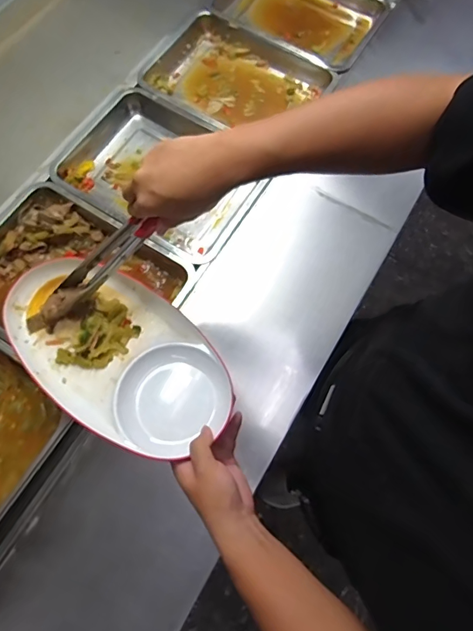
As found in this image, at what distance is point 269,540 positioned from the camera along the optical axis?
1.518ft

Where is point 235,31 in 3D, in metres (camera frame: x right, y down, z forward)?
(-0.002, -0.601, 0.883)

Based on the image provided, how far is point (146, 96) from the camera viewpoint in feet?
2.699

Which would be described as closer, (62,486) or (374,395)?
(374,395)

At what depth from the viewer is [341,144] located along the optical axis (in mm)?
383

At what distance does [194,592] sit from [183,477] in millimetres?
231

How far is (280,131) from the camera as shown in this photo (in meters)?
0.377

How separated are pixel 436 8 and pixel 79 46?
0.787 metres

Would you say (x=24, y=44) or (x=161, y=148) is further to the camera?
(x=24, y=44)

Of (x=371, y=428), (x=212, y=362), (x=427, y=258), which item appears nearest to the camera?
(x=371, y=428)

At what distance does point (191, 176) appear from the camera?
0.397m

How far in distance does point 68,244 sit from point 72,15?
52.0 centimetres

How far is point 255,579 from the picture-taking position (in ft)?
1.407

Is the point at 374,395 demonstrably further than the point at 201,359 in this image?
No

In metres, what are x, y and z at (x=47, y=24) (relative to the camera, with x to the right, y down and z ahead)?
(-0.382, -0.590, 0.859)

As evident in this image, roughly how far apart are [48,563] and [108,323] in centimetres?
33.6

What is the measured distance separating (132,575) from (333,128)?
24.30 inches

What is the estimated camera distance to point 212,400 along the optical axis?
0.526m

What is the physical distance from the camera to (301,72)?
880 millimetres

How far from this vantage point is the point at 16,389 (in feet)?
2.319

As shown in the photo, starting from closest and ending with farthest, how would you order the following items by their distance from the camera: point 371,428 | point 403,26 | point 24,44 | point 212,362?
1. point 371,428
2. point 212,362
3. point 24,44
4. point 403,26

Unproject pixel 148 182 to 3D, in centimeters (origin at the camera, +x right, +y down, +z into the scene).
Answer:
(-8.6, -13.1, 41.8)

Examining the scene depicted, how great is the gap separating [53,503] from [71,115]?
2.471ft
